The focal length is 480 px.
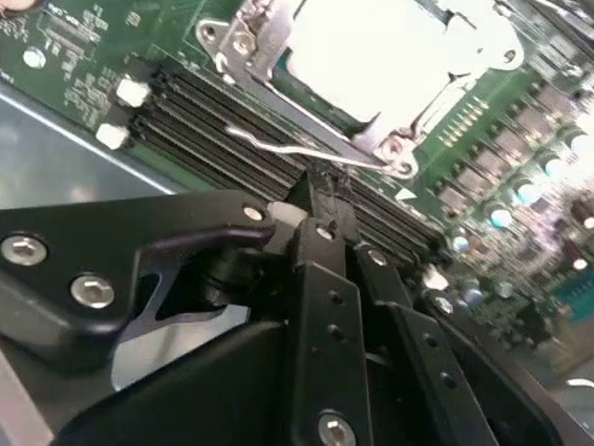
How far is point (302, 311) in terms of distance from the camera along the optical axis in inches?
3.32

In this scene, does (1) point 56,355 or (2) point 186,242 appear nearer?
(1) point 56,355

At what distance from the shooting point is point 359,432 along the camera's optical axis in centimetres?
6.5

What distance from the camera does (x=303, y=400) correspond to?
65mm

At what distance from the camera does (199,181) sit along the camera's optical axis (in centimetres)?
20.6

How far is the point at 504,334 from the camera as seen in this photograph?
24.8cm

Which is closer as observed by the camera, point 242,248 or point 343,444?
point 343,444

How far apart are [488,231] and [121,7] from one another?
17.5 cm

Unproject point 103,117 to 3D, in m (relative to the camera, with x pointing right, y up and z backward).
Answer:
(-0.079, 0.043, -0.194)

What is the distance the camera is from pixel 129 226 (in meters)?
0.086

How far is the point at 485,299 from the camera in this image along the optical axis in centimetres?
23.7

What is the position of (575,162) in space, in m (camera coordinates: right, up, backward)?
(0.113, 0.024, -0.195)

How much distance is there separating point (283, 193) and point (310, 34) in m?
0.067

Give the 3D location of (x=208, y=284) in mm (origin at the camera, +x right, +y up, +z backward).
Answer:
(-20, -14, -107)

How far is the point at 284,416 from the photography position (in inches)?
2.53

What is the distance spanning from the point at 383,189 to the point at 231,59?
82 mm

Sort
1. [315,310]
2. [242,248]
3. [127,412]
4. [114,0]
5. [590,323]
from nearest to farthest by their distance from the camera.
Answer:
1. [127,412]
2. [315,310]
3. [242,248]
4. [114,0]
5. [590,323]

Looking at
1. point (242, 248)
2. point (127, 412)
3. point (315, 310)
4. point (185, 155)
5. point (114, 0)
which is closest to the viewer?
point (127, 412)

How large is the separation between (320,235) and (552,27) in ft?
0.389

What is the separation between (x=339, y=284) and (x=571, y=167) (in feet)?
0.480

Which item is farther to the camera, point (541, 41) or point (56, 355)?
point (541, 41)

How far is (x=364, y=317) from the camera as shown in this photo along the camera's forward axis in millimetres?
107
